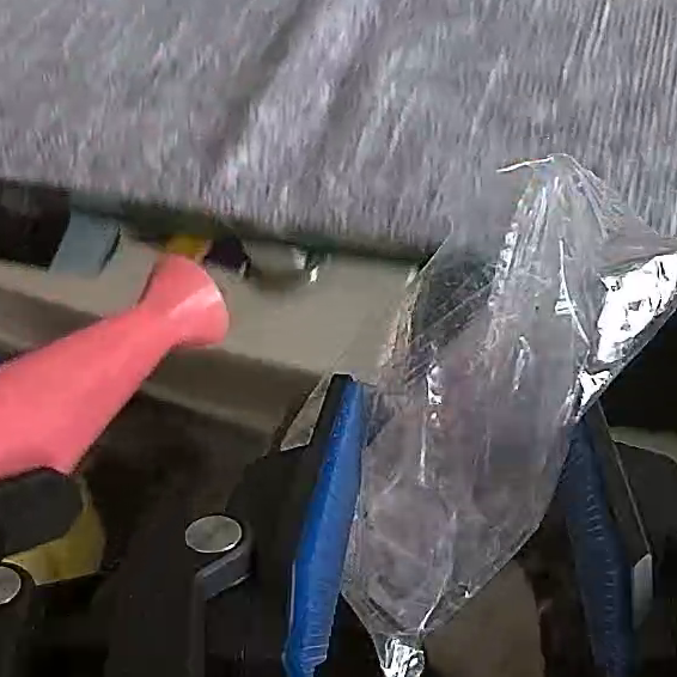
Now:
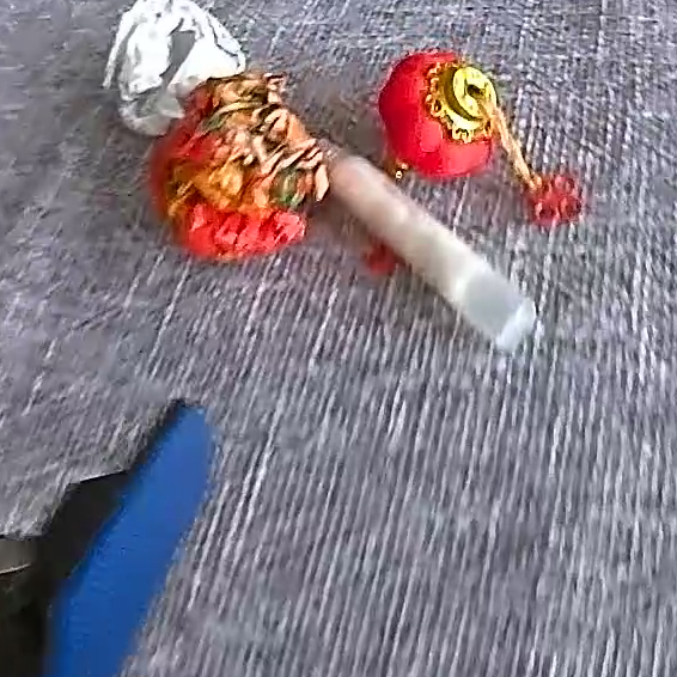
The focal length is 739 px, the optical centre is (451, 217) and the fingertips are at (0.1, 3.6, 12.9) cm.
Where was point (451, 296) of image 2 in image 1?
out of view
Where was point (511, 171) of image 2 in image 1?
out of view
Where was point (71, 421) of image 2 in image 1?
[443, 4]
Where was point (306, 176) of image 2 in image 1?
out of view
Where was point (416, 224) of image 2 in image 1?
out of view
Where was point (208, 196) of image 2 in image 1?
out of view
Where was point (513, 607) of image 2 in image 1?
out of view
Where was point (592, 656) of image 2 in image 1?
out of view
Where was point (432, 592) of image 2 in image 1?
out of view
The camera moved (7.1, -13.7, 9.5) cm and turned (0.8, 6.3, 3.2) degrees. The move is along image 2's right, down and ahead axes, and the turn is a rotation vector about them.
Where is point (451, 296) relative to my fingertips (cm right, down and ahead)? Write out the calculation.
In image 1: out of view, so can't triangulate
Depth ~ 18.4 cm
Right of the camera = (x - centre x) * depth / focal length = (451 - 451) * 18.4 / 739 = 0.0 cm
Down from the camera = (y - centre y) * depth / focal length = (296 - 217) * 18.4 / 739 = 2.0 cm
Offset = (right, down, depth) - fingertips = (0.0, 2.0, 18.4) - (0.1, 3.6, 12.9) = (-0.1, -1.6, 5.5) cm
If I closed now, would that point be between the fingertips? no
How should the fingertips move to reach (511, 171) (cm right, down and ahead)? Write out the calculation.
In image 1: out of view, so can't triangulate
Depth ~ 21.2 cm
Right of the camera = (x - centre x) * depth / focal length = (511 - 451) * 21.2 / 739 = 1.7 cm
Down from the camera = (y - centre y) * depth / focal length = (171 - 217) * 21.2 / 739 = -1.3 cm
Offset = (right, down, depth) - fingertips = (1.7, -1.3, 21.2) - (0.1, 3.6, 12.9) = (1.6, -4.9, 8.3) cm
If I closed now, would that point be between the fingertips? no
